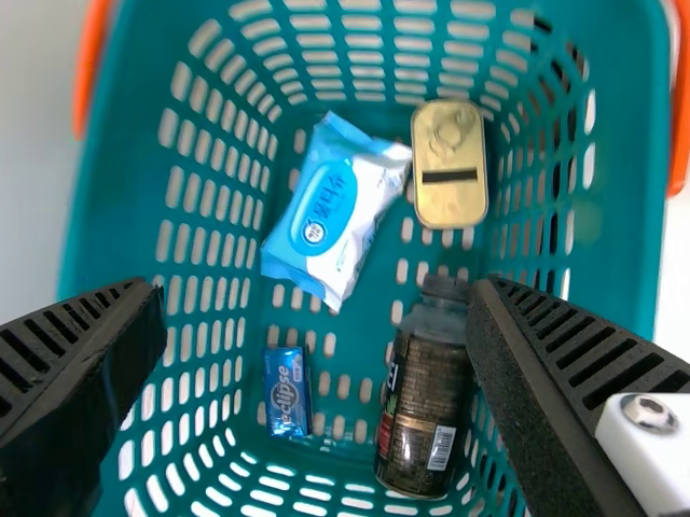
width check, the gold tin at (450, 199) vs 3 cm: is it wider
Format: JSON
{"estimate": true}
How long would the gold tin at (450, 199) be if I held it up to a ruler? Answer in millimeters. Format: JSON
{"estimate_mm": 103}
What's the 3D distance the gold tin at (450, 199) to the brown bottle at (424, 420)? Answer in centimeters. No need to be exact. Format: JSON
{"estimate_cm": 17}
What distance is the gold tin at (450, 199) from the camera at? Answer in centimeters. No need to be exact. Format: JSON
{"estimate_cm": 33}
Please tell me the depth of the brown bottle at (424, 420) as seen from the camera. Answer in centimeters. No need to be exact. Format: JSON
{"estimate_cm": 30}
